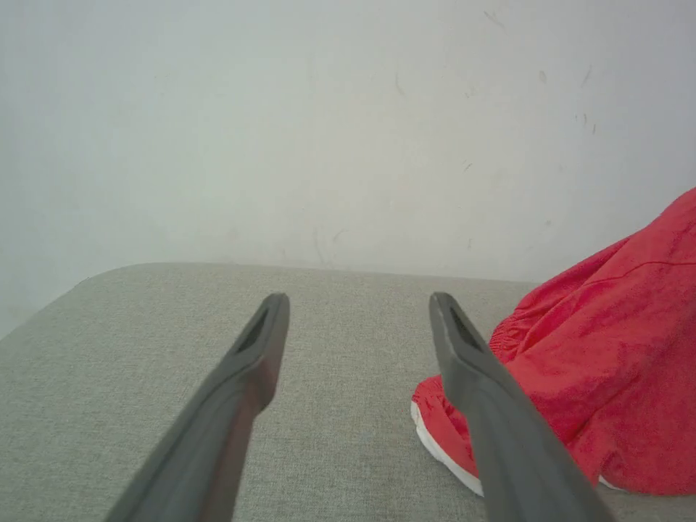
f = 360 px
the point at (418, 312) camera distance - 37 cm
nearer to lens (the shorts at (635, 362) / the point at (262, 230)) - the shorts at (635, 362)
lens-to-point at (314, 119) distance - 54 cm
